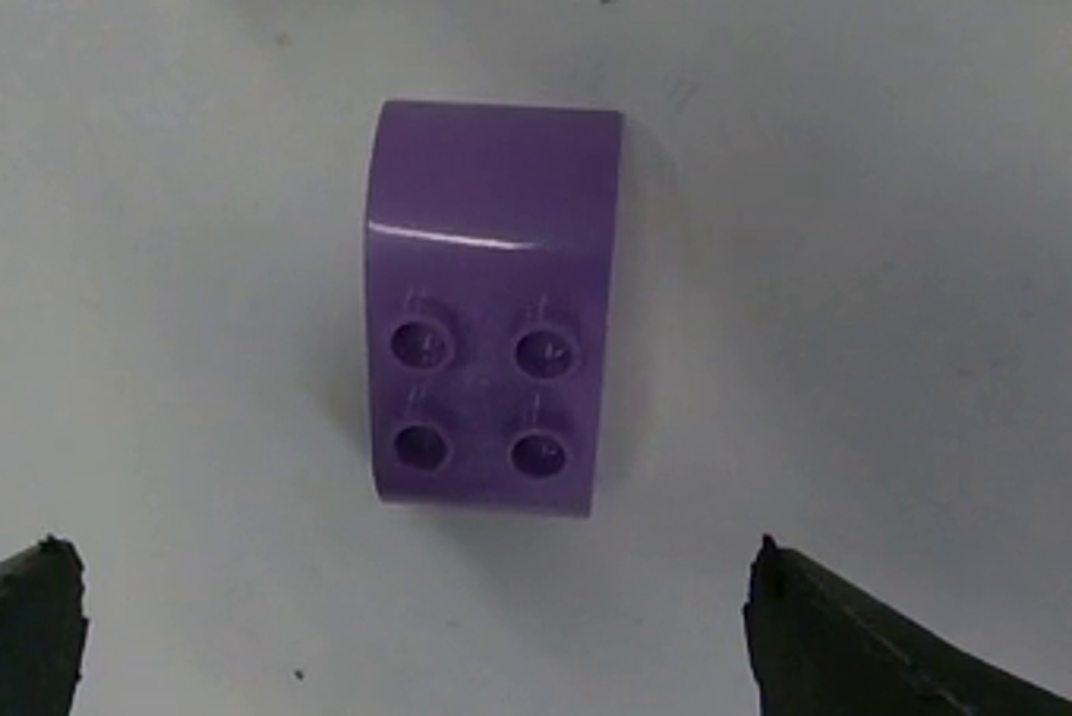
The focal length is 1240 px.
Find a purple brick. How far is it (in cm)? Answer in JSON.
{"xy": [487, 197], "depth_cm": 15.5}
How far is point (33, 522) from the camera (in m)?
0.217
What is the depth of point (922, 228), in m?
0.165
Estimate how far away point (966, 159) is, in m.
0.159
